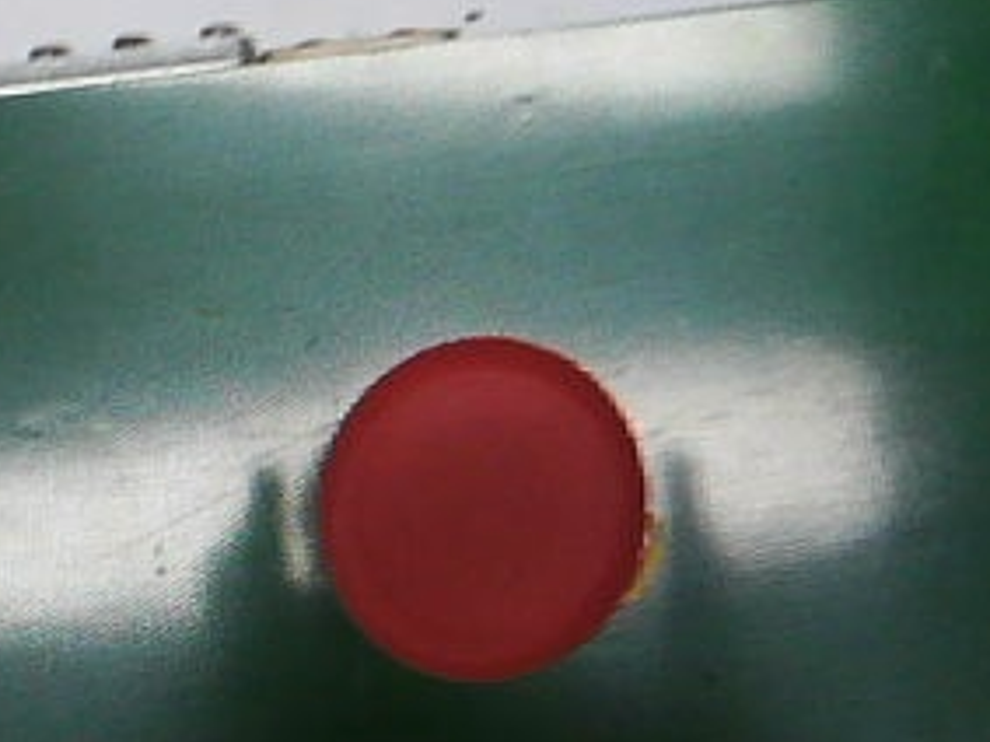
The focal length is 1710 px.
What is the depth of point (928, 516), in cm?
26.6
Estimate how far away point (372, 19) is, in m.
0.352
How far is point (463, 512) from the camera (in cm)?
18.1
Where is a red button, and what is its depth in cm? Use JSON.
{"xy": [488, 505], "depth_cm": 18.2}
